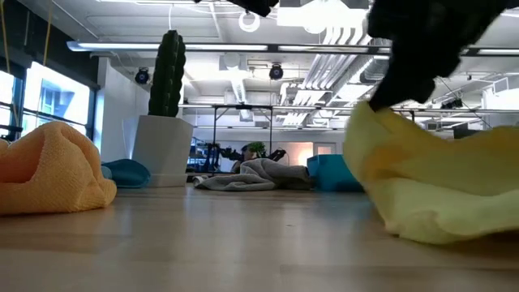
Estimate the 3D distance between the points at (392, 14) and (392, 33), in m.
0.034
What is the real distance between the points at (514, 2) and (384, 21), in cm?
14.2
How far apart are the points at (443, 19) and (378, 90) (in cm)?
8.2
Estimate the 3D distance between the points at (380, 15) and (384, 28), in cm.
2.3
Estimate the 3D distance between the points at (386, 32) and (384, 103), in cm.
10.4
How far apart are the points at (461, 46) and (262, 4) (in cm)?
20.7
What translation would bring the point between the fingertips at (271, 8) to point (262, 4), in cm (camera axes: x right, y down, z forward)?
-1.0, -0.9, 0.9
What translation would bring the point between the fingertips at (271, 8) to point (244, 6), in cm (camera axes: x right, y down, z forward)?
-3.0, -0.7, 0.9
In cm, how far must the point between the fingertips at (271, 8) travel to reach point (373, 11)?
11.6
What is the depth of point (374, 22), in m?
0.317
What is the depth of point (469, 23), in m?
0.202
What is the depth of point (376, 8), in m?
0.295
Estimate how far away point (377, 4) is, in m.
0.296
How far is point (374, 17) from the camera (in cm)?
30.9
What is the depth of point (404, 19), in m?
0.291
